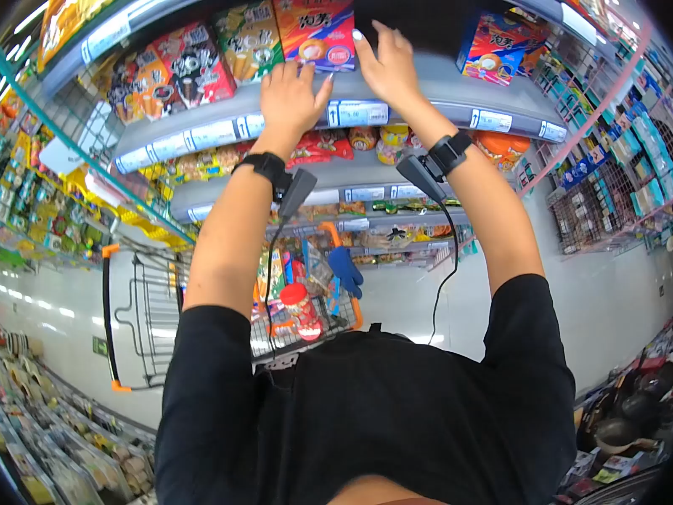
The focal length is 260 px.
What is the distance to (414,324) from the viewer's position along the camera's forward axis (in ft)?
5.373

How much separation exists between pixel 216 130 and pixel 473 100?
0.444 m

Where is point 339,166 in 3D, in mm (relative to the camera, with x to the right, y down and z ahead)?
(8, -210, 615)

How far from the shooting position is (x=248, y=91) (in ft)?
1.217

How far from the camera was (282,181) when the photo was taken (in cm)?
32.1

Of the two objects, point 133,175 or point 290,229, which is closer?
point 133,175

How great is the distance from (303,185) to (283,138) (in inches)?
2.68

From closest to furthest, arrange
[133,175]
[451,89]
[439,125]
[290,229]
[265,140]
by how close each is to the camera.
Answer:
[439,125] → [265,140] → [451,89] → [133,175] → [290,229]

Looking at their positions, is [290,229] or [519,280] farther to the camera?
[290,229]

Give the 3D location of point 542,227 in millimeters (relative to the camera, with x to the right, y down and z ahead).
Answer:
(1594, -189, 1529)

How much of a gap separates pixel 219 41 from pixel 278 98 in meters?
0.158

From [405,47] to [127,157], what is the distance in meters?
0.515

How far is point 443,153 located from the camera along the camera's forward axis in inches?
10.37

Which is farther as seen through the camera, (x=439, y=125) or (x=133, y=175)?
(x=133, y=175)

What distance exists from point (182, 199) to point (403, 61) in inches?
24.59

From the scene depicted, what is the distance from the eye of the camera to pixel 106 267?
1.956ft

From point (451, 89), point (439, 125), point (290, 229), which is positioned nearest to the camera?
point (439, 125)

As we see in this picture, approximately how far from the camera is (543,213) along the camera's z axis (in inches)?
59.72

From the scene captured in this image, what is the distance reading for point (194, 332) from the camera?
200 millimetres

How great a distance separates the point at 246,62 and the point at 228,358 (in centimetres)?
43.1

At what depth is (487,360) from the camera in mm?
223

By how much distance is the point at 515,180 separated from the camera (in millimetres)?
599

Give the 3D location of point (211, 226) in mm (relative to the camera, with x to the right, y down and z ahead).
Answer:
(-128, -27, 243)
